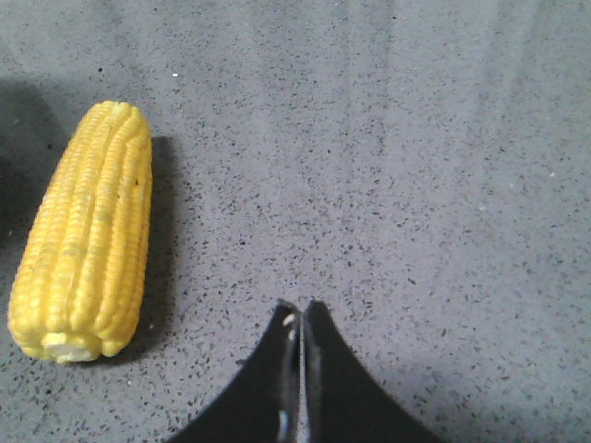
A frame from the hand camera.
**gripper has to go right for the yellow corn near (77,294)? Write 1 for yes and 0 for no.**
0

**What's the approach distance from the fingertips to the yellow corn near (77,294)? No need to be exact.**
About 2 inches along the axis.

